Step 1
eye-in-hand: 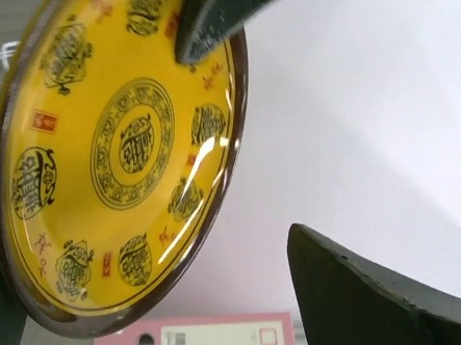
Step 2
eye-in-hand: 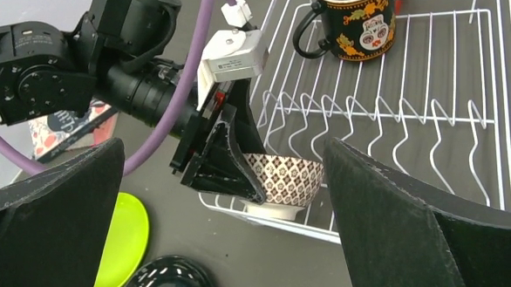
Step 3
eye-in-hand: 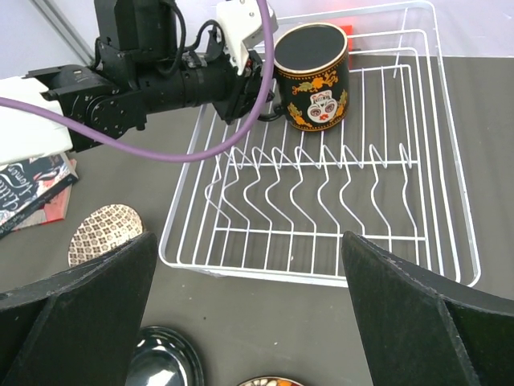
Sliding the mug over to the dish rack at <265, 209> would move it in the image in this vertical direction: down.
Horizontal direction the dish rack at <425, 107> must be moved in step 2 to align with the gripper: left.
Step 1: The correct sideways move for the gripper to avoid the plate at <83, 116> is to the right.
